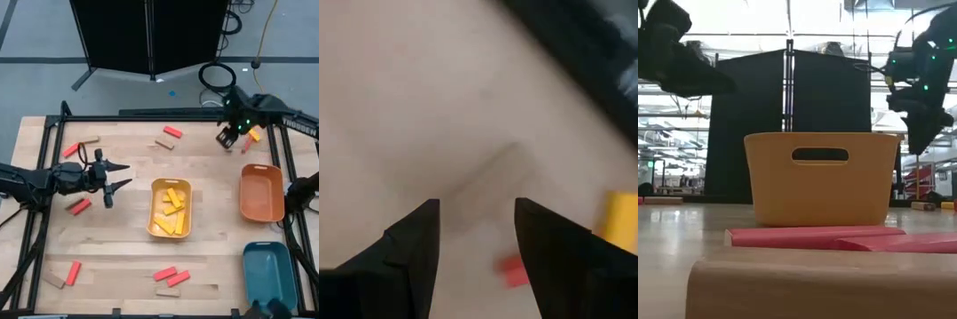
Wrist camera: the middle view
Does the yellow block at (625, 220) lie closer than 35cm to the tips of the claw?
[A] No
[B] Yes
[B]

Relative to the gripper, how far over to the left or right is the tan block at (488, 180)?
2cm right

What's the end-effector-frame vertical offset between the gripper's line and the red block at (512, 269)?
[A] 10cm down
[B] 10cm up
[A]

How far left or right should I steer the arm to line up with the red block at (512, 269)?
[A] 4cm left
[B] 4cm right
[B]

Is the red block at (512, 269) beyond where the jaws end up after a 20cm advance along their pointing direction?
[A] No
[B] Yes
[A]

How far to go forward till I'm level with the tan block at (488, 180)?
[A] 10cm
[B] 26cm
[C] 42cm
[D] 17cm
[A]

